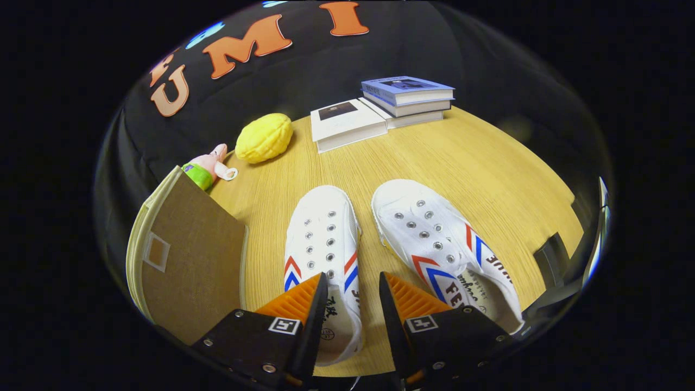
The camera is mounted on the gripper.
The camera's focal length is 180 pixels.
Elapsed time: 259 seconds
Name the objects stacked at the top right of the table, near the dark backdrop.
Books
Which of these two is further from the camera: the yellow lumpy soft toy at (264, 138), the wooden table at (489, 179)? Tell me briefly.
The yellow lumpy soft toy lies farther out.
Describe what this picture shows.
A gripper with orange-ridged fingers reaches over a pair of white lace-less canvas shoes on a wooden table, with books, a yellow lumpy object, a pink and green toy and a tan box-like object around them.
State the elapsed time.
259 seconds
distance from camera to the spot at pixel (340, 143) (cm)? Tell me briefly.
Around 35.5cm.
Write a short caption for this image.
A robot gripper poised over a pair of white sneakers on a wooden tabletop.
